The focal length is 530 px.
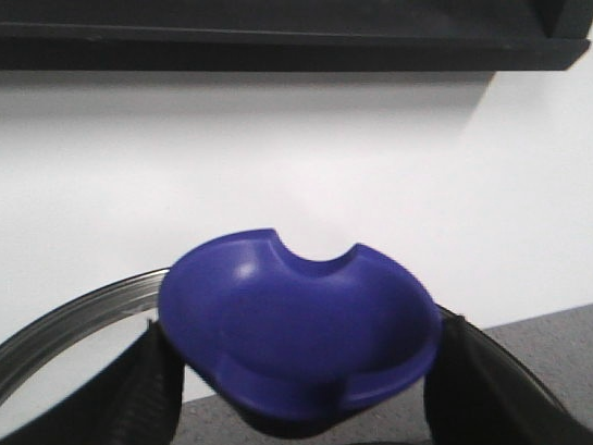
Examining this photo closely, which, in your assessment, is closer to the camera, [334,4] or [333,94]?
[334,4]

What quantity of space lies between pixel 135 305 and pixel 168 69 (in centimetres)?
13.9

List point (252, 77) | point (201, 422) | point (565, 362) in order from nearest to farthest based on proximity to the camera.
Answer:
point (252, 77), point (201, 422), point (565, 362)

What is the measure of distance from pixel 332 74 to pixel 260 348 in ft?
0.964

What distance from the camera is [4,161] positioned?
0.320 metres

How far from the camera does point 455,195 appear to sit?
1.555 feet

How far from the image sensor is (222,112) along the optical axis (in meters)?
0.357

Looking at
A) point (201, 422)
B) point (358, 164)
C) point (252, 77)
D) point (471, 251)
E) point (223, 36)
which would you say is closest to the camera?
point (223, 36)

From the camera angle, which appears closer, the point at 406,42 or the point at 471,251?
the point at 406,42

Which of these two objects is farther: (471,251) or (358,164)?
(471,251)

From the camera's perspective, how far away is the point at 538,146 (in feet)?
1.583

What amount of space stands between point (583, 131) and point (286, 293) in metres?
0.468

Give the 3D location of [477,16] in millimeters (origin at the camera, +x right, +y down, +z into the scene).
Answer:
(114, -130, 335)

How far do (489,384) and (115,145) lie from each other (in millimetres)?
300

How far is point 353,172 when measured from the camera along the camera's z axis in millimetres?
421

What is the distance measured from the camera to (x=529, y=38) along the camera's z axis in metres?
0.344

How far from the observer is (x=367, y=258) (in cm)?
12.9

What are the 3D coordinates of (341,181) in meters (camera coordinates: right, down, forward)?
(0.035, -0.033, 0.420)

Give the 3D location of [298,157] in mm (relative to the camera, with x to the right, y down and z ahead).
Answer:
(2, -48, 395)

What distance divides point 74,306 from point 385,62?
0.225 meters

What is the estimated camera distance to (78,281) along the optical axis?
1.229 ft

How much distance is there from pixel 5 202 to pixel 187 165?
0.110m

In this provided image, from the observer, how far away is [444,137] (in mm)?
439
